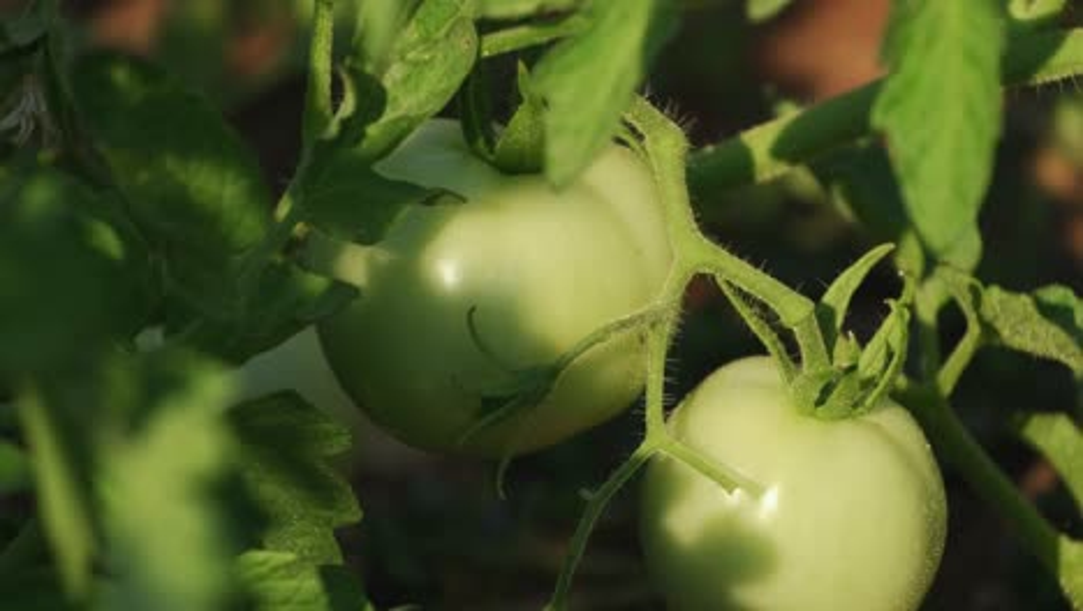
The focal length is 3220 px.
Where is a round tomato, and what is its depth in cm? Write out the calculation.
Pixel: (501, 297)
Endpoints: (352, 394), (653, 190)
Size in the image = √((653 − 352)² + (394 − 190)²) = 364 px
True size ≈ 6.3 cm
Depth = focal length × true size / size in the image = 3220 × 6.3 / 364 = 55.7 cm
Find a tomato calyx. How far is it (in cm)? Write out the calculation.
Pixel: (848, 355)
Endpoints: (818, 417), (892, 246)
Size in the image = √((892 − 818)² + (417 − 246)²) = 186 px
True size ≈ 3.2 cm
Depth = focal length × true size / size in the image = 3220 × 3.2 / 186 = 55.4 cm
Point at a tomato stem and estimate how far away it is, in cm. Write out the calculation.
Pixel: (986, 477)
Endpoints: (908, 387), (1079, 602)
Size in the image = √((1079 − 908)² + (602 − 387)²) = 275 px
True size ≈ 5.5 cm
Depth = focal length × true size / size in the image = 3220 × 5.5 / 275 = 64.4 cm
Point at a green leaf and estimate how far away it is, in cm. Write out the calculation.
Pixel: (177, 174)
Endpoints: (105, 56), (237, 304)
Size in the image = √((237 − 105)² + (304 − 56)²) = 281 px
True size ≈ 4.5 cm
Depth = focal length × true size / size in the image = 3220 × 4.5 / 281 = 51.6 cm
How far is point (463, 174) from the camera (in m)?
0.558
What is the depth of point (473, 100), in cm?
55.7
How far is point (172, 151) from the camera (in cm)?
51.7
